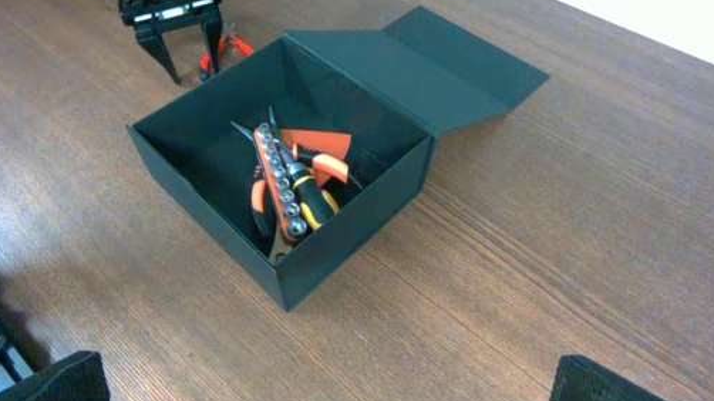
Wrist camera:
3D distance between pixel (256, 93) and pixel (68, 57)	28 centimeters
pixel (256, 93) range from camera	49 centimeters
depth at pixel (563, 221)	45 centimeters
